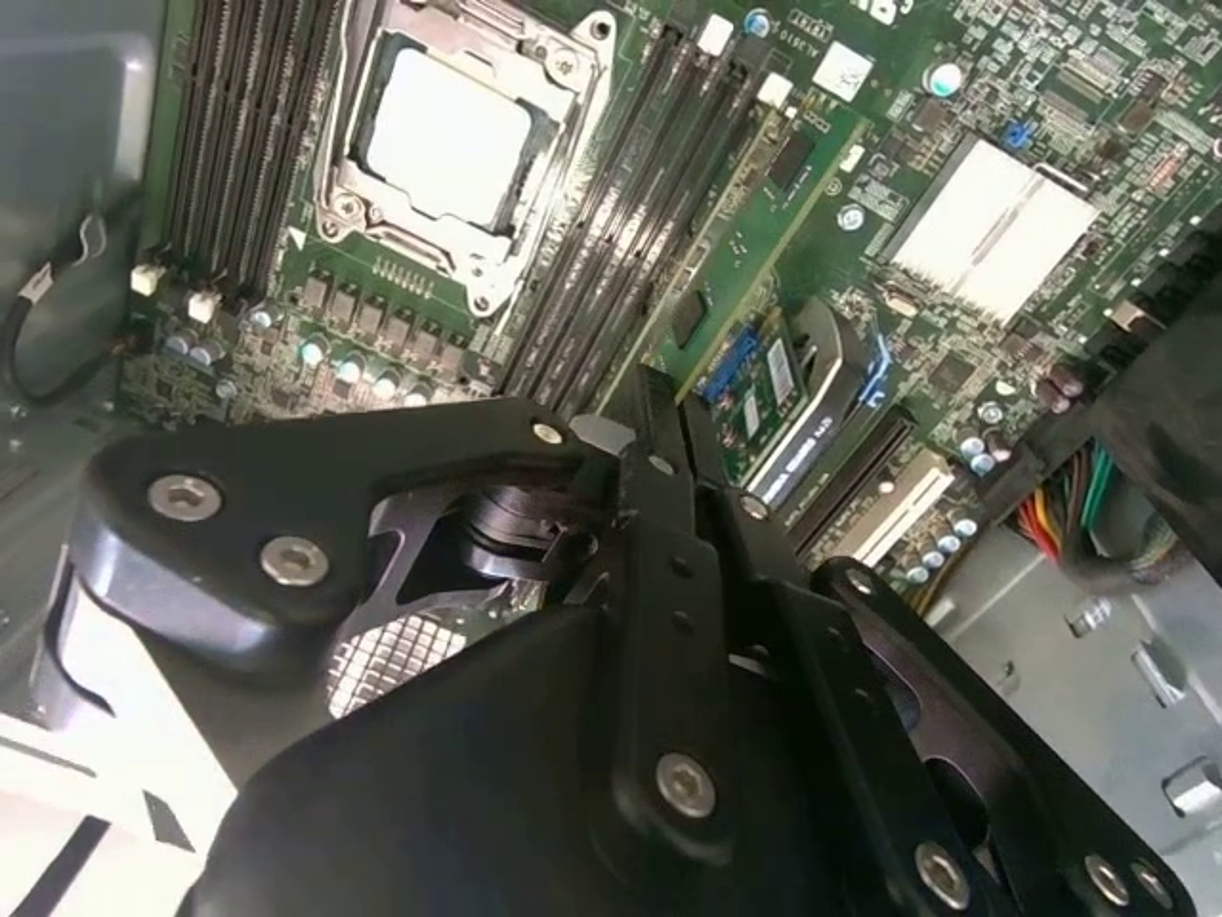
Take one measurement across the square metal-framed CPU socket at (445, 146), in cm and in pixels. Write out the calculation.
Real size ≈ 7.7 cm
Endpoints: (327, 125), (571, 169)
Size in pixels = √((571 − 327)² + (169 − 125)²) = 248 px
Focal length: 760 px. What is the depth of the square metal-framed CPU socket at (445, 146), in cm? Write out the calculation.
Depth = focal length × real size / size in pixels = 760 × 7.7 / 248 = 23.6 cm
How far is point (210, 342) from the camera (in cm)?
28.1
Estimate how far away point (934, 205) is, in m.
0.219
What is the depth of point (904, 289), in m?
0.245
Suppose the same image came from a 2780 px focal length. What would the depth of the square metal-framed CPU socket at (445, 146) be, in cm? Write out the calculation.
Depth = focal length × real size / size in pixels = 2780 × 7.7 / 248 = 86.3 cm
